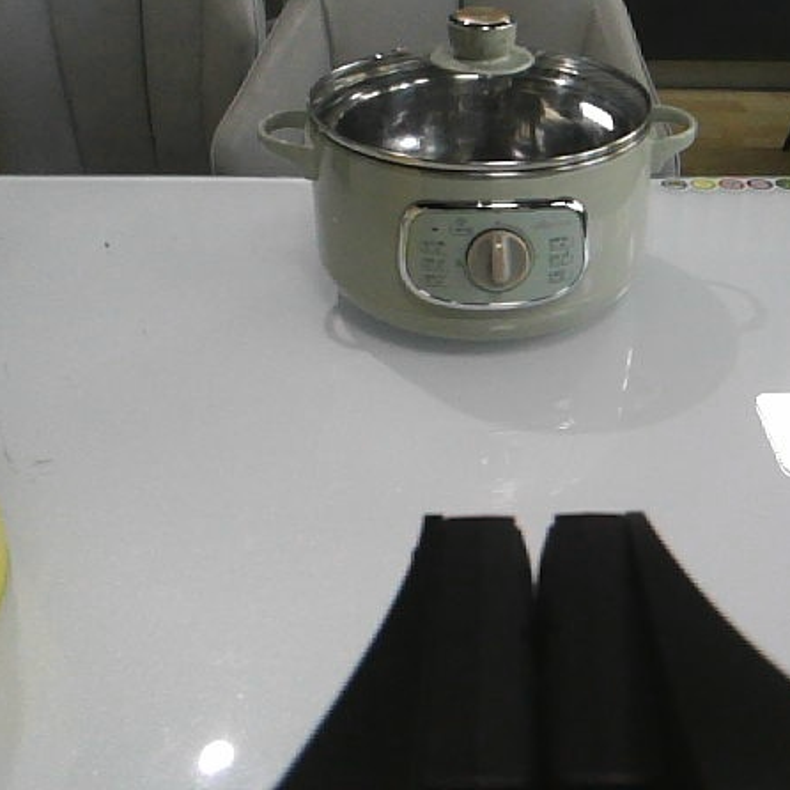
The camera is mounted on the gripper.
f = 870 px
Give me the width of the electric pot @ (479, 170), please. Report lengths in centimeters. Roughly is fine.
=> 25
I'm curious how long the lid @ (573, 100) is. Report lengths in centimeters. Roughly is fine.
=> 24
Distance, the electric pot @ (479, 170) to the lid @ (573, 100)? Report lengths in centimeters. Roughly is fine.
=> 11
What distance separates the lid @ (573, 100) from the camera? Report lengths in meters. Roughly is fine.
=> 0.59
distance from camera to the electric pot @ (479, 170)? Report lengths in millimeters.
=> 518
